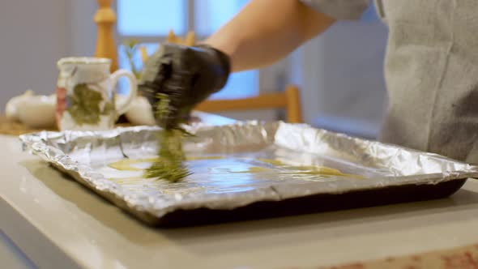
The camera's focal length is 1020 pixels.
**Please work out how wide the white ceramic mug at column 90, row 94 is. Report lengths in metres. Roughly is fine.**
approx. 0.13 metres

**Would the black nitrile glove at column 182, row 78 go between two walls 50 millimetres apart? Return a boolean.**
false

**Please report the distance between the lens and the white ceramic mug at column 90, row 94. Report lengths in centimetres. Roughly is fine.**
approx. 160 centimetres

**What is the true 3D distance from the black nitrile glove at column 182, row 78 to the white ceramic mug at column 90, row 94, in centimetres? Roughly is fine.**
approx. 24 centimetres

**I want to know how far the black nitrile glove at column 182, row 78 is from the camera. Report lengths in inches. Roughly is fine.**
approx. 56 inches

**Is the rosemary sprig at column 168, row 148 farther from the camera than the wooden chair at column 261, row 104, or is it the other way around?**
the wooden chair

